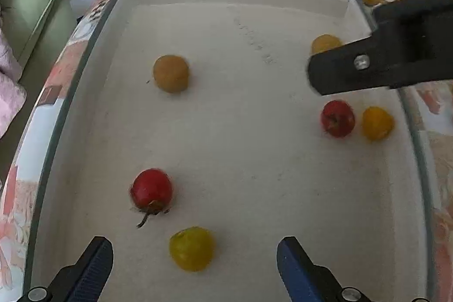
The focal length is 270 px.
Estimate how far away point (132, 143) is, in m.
0.164
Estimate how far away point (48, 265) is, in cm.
12.5
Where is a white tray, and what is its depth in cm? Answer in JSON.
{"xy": [241, 145], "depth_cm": 15.7}
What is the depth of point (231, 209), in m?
0.144
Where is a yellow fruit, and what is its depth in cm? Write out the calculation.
Location: (190, 245)
Opposite edges: (173, 259), (213, 239)
Size in the image = sqrt((213 - 173)**2 + (259 - 239)**2) = 45 px
Actual size ~ 2.2 cm
Depth = focal length * actual size / size in the image = 270 * 2.2 / 45 = 13.2 cm
